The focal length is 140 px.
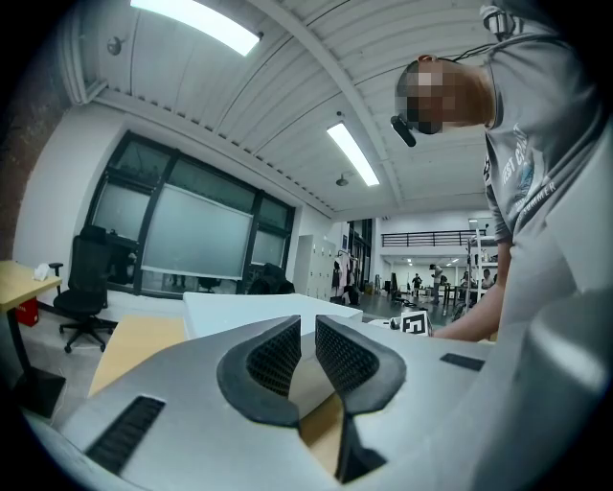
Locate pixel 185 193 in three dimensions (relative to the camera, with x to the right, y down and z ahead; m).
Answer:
(-1.974, -0.827, 1.842)

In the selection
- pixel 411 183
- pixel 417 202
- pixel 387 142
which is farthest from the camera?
pixel 417 202

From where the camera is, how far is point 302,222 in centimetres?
334.0

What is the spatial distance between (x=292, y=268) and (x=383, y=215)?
2623mm

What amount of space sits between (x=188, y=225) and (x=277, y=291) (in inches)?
73.24

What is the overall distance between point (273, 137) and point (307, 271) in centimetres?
239.9

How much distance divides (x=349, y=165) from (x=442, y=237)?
5.070 m

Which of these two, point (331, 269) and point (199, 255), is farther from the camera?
point (331, 269)

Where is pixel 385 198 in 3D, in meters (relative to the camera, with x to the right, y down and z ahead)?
(1.834, -1.084, 3.111)

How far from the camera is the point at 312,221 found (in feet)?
11.887

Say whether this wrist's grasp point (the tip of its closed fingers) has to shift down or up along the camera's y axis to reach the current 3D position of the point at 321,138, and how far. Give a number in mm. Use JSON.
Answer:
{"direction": "up", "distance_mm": 1576}

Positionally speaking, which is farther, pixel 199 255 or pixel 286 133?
pixel 199 255

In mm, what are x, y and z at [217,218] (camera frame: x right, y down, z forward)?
(-1588, -466, 2285)

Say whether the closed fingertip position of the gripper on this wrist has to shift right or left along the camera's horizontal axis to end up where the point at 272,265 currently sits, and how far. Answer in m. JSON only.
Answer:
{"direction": "left", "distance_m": 0.355}

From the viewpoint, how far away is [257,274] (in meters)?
2.804

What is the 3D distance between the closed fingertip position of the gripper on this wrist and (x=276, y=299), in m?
0.415

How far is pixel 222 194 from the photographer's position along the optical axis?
94.34 inches

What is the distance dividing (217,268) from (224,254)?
0.918 ft

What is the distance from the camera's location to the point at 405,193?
2687 mm

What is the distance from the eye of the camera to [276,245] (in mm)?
3213

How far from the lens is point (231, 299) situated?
1.219ft

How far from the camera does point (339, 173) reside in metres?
2.522

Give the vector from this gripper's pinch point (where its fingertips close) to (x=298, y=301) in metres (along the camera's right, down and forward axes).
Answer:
(-0.044, 0.159, 0.406)

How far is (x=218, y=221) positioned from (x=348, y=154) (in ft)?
7.536

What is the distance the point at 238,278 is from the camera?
8.314ft

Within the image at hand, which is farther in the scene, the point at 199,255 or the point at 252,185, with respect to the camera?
the point at 252,185

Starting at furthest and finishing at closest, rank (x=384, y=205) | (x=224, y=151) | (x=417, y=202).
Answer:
(x=384, y=205)
(x=417, y=202)
(x=224, y=151)
